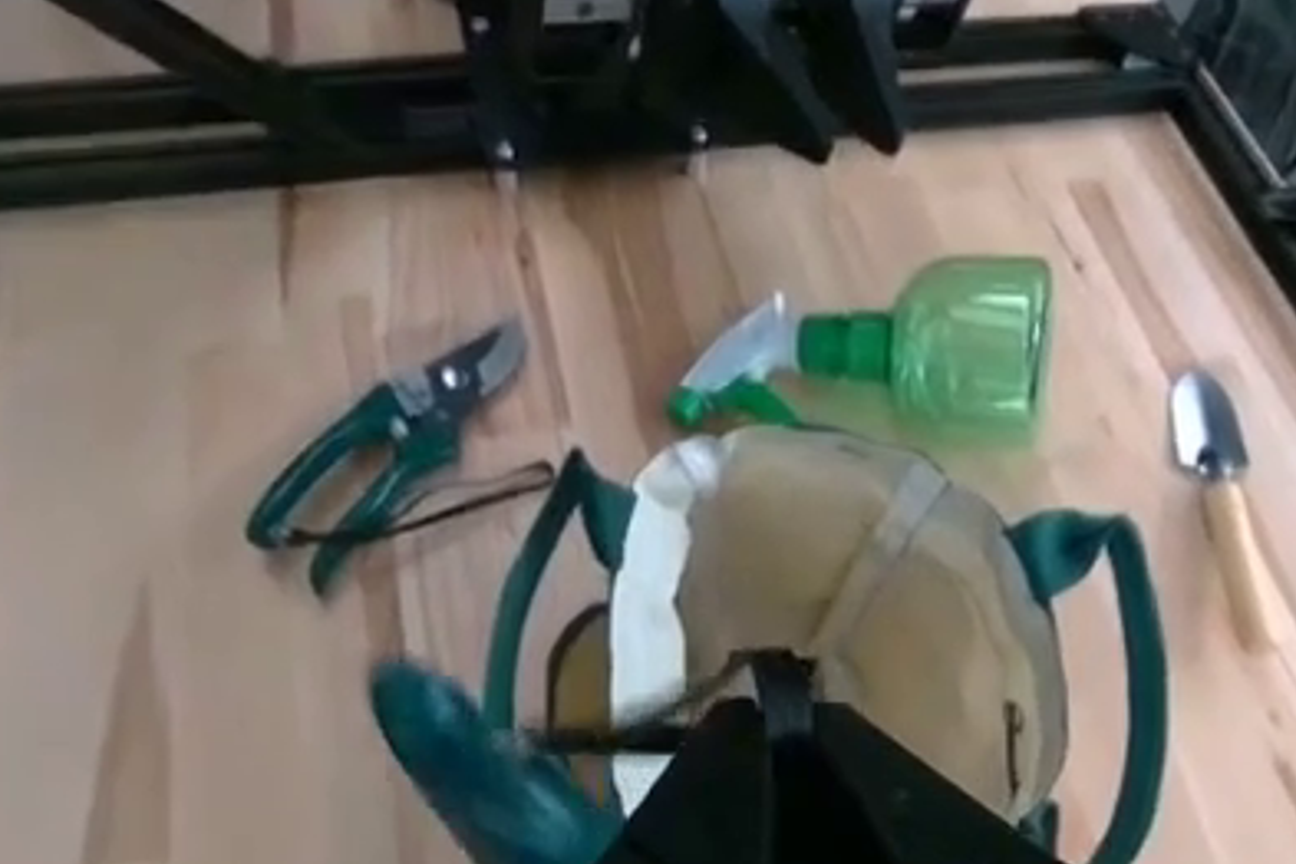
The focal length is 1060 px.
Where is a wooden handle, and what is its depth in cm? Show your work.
Pixel: (1238, 545)
Edges: (1218, 483), (1265, 652)
Span in the image = sqrt((1265 - 1218)^2 + (652 - 483)^2) = 175 px
Physical span: about 8.5 cm
Depth = focal length * physical span / span in the image = 1060 * 8.5 / 175 = 51.5 cm
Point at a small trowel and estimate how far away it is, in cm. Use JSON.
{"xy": [1198, 407], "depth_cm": 55.0}
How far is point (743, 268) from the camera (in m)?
0.574
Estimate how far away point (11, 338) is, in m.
0.510
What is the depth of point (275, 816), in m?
0.413
